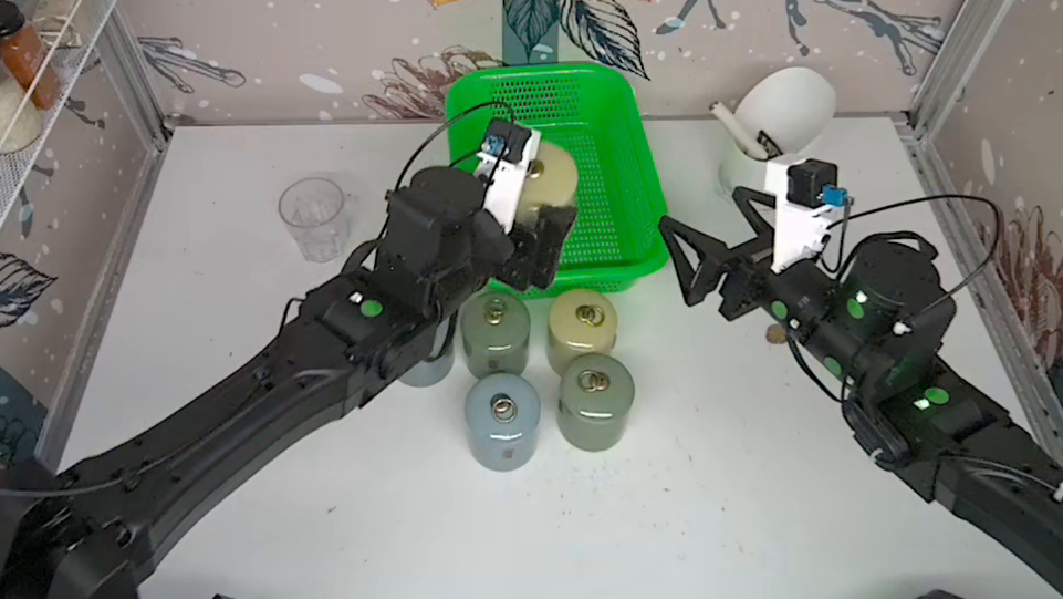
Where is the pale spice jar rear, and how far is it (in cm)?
(68, 2), 86.1 cm
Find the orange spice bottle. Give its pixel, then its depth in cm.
(24, 53), 76.6 cm
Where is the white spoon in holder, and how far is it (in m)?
(718, 109), 1.040 m
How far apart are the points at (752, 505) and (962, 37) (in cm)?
72.2
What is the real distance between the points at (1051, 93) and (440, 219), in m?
0.85
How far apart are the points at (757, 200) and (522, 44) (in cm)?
54.2
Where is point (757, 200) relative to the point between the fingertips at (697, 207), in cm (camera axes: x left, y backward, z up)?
-5.5, -0.1, 0.6
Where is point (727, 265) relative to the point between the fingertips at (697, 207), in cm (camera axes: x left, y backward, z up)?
-0.3, 8.6, -4.5
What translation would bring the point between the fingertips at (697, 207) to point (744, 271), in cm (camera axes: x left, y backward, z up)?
-1.5, 9.6, -4.9
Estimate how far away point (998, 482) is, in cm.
51.8
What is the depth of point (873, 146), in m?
1.22
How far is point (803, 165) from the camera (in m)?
0.63
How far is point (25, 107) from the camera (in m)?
0.76
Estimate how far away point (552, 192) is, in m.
0.75
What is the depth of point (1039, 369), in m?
1.02
